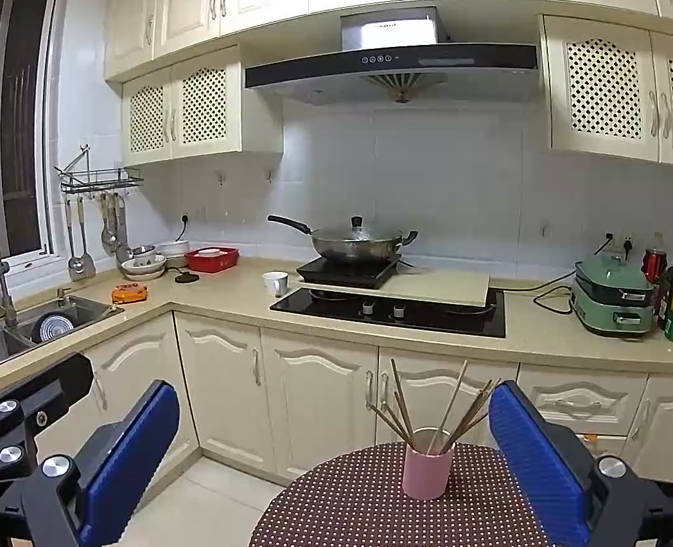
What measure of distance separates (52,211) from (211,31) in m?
1.03

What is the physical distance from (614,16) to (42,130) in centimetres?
219.2

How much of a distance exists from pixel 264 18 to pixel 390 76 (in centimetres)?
48.1

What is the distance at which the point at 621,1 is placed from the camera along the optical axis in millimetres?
698

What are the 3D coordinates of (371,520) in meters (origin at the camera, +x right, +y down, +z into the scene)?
(0.057, 0.398, 0.550)

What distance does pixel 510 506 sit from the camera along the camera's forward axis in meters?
0.54

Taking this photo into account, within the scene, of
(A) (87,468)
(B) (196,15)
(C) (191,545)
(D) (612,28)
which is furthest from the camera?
(B) (196,15)

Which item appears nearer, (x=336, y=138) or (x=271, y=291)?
(x=271, y=291)

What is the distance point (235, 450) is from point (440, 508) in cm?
113.8

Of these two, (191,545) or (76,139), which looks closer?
(191,545)

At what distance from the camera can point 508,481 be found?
604mm

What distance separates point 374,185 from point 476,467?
1178mm

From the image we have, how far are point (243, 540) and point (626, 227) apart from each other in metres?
1.82

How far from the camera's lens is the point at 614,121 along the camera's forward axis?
904 millimetres

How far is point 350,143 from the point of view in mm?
1573

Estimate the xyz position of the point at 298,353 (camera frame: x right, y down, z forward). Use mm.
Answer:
(-119, 250, 1218)

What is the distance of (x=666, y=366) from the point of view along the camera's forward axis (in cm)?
77.5

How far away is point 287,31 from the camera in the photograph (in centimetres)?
121.4

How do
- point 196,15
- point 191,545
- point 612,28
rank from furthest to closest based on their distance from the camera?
point 196,15
point 191,545
point 612,28

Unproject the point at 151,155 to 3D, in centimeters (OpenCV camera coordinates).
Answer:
(-84.7, -54.3, 162.0)

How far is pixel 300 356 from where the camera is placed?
1.22m

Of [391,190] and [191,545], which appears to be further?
[391,190]

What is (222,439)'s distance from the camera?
149.4cm
